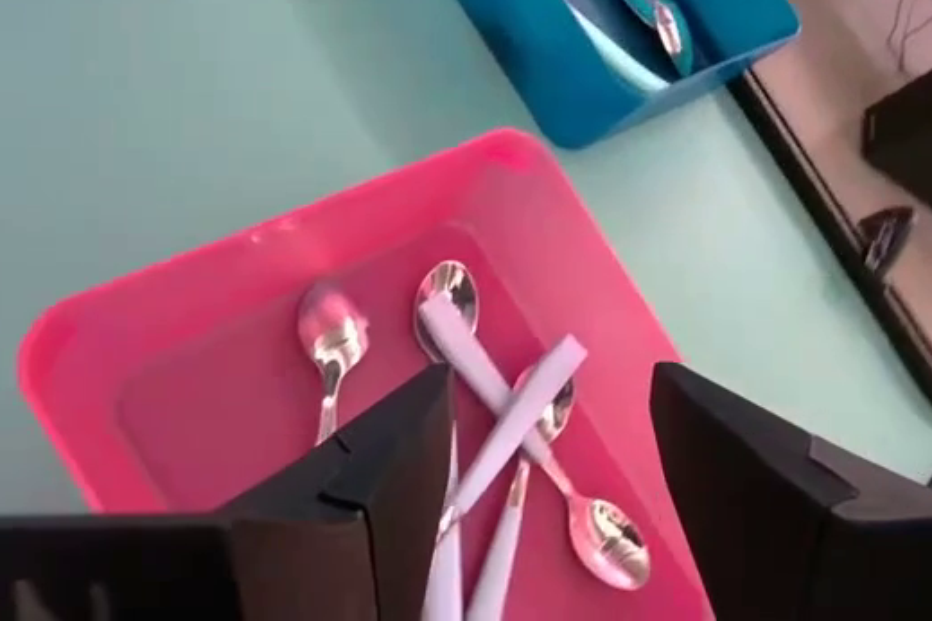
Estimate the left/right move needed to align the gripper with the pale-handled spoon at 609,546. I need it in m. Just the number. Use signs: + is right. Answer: +0.031
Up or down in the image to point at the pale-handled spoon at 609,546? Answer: down
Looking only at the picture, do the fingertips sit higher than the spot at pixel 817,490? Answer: yes
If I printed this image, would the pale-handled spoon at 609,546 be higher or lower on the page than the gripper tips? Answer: lower
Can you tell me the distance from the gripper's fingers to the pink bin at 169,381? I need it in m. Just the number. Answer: 0.167
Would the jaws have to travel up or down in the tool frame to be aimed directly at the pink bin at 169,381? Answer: down
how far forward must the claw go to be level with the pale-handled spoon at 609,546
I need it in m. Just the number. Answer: 0.103
